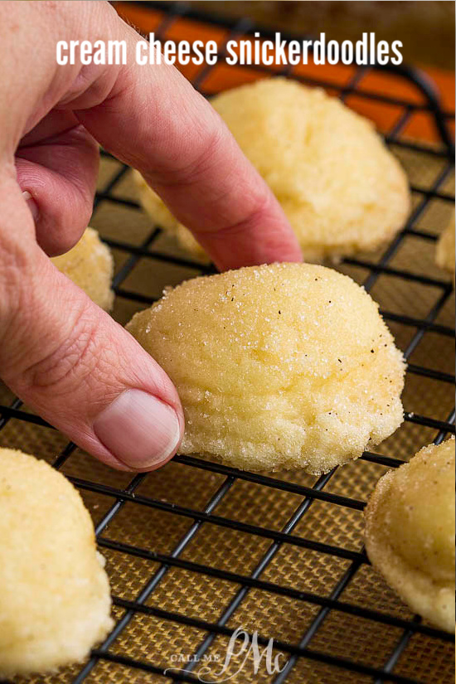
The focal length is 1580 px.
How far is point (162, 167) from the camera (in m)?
0.278
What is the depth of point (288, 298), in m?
0.271
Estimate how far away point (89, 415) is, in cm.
25.1
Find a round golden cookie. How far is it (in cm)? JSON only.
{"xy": [277, 366], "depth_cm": 26.6}
